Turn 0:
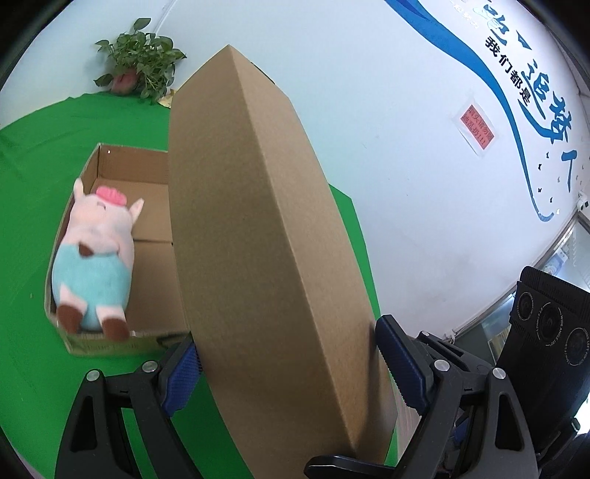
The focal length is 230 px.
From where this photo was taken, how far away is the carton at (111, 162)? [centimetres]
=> 33.9
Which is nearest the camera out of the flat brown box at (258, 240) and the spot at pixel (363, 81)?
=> flat brown box at (258, 240)
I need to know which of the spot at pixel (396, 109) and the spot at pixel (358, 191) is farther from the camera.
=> spot at pixel (358, 191)
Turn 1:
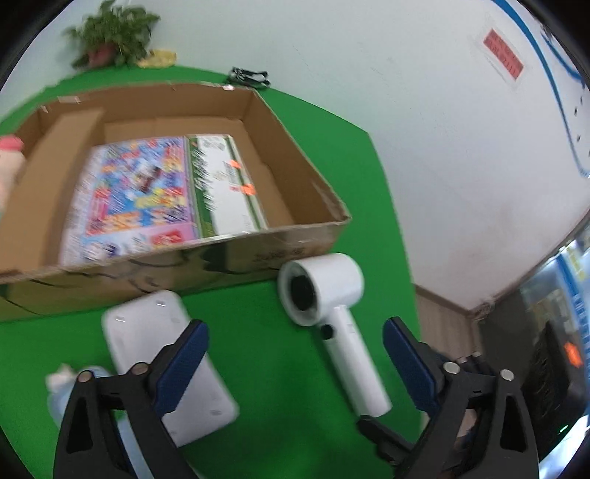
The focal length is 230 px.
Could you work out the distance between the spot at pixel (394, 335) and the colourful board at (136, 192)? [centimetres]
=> 25.7
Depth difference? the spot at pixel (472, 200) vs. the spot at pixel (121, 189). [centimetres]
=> 77.1
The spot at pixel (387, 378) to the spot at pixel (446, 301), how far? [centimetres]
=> 191.7
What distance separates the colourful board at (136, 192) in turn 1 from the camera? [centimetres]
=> 19.3
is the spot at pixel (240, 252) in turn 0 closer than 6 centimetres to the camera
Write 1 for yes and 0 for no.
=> 0
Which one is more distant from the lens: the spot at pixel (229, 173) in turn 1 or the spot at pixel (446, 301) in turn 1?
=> spot at pixel (446, 301) in turn 1
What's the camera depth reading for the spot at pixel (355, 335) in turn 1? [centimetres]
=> 20.7
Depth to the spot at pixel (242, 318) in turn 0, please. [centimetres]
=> 8.1
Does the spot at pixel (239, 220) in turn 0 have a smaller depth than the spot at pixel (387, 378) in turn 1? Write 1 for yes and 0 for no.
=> 1
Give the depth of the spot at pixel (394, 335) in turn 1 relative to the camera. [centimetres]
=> 9.6
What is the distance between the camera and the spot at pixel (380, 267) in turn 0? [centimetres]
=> 141.9
